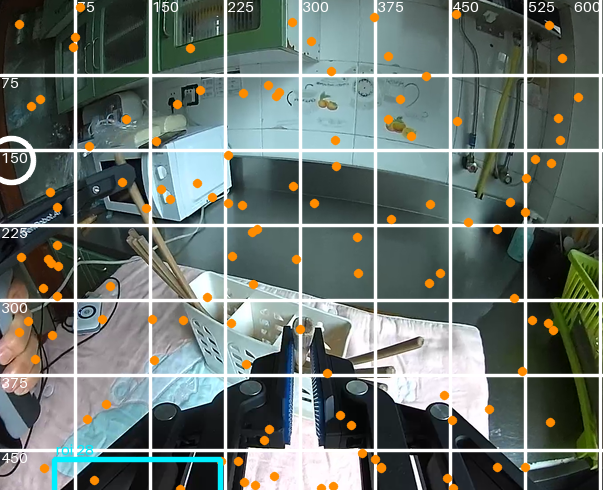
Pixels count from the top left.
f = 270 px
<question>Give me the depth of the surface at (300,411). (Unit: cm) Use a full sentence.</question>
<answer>The camera is separated from the surface at (300,411) by 29.6 cm.</answer>
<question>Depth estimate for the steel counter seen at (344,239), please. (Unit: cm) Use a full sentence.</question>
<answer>The z-distance from the camera to the steel counter seen at (344,239) is 70.9 cm.</answer>
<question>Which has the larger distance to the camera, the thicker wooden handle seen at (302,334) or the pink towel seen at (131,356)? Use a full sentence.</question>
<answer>In terms of distance to the camera, between the thicker wooden handle seen at (302,334) and the pink towel seen at (131,356) the larger belongs to the pink towel.</answer>
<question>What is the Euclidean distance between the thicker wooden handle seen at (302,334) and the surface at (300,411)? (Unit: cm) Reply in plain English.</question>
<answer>Straight-line distance, the thicker wooden handle seen at (302,334) to the surface at (300,411): 24.8 cm.</answer>
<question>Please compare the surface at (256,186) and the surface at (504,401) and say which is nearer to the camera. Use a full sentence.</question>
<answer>Between the surface at (256,186) and the surface at (504,401), the one closer to the camera is the surface at (504,401).</answer>
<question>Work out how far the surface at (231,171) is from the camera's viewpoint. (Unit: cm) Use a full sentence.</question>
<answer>The estimated depth of the surface at (231,171) from the camera is 100.4 cm.</answer>
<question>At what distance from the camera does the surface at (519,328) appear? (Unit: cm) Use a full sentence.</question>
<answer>The surface at (519,328) lies at roughly 43.1 cm from the camera.</answer>
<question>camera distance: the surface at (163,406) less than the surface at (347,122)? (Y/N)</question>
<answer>Y.</answer>
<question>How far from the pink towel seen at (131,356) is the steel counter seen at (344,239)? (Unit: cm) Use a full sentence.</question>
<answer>The distance of the steel counter seen at (344,239) from the pink towel seen at (131,356) is about 55.9 cm.</answer>
